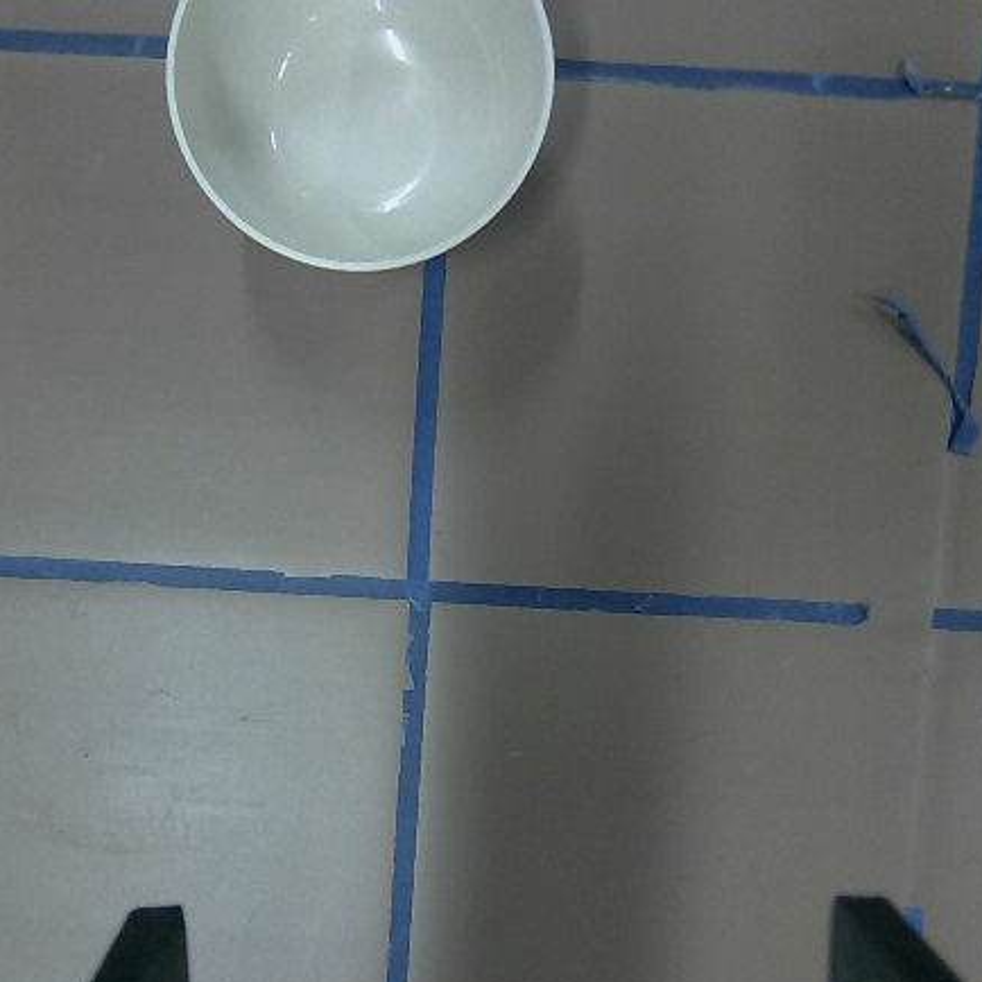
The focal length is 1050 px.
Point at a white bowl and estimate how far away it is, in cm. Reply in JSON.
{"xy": [360, 134], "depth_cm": 46.7}
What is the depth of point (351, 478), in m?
0.49
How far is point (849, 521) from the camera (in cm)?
48.4
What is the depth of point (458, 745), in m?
0.49
